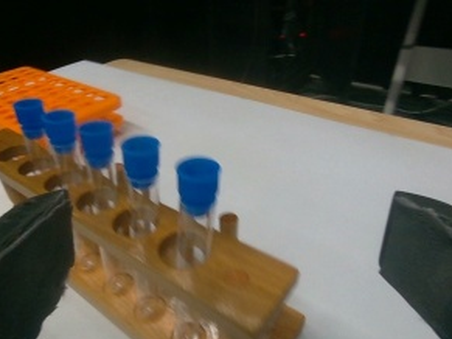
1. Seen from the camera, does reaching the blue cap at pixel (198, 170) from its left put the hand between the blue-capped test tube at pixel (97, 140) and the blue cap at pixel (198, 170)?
yes
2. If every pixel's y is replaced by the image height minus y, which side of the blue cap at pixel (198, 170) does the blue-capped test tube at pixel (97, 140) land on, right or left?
left
